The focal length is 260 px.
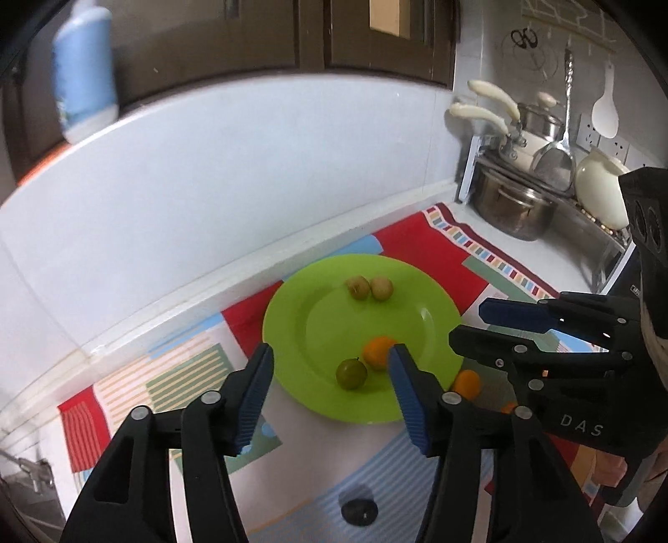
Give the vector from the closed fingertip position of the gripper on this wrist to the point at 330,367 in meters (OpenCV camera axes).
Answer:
(0.000, 0.049, 0.115)

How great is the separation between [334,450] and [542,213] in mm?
539

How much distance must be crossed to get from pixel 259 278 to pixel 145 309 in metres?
0.142

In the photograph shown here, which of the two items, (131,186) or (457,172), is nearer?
(131,186)

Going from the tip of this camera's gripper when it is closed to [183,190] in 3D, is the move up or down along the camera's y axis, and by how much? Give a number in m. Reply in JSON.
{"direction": "up", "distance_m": 0.119}

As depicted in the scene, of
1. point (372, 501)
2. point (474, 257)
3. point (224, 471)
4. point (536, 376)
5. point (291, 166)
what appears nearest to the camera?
point (224, 471)

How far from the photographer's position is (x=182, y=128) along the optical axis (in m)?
0.160

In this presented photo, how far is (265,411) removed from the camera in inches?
8.53

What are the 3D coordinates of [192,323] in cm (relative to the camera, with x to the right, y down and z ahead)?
(-15.9, 4.6, 26.2)

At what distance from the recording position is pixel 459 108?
12.54 inches

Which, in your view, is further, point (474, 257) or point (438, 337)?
point (474, 257)

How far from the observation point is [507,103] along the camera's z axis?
28.4 cm

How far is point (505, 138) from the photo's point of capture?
1.211 feet

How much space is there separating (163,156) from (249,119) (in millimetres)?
85

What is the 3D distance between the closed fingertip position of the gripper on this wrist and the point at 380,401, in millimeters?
117

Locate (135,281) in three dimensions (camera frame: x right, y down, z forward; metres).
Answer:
(-0.199, -0.002, 0.206)

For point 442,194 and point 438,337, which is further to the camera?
point 442,194

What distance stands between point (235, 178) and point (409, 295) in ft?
0.781

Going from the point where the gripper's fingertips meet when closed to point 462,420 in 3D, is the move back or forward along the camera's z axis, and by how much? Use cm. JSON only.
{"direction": "back", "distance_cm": 6.8}

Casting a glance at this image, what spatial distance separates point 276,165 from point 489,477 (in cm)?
37.8

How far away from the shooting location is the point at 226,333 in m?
0.271

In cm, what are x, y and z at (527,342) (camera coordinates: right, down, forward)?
(10.0, 3.0, 10.0)

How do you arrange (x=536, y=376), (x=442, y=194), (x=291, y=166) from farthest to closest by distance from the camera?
(x=442, y=194), (x=291, y=166), (x=536, y=376)

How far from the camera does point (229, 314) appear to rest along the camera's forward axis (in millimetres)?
280

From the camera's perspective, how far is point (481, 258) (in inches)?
14.77

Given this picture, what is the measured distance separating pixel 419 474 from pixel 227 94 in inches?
14.61

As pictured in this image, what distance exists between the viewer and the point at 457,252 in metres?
0.384
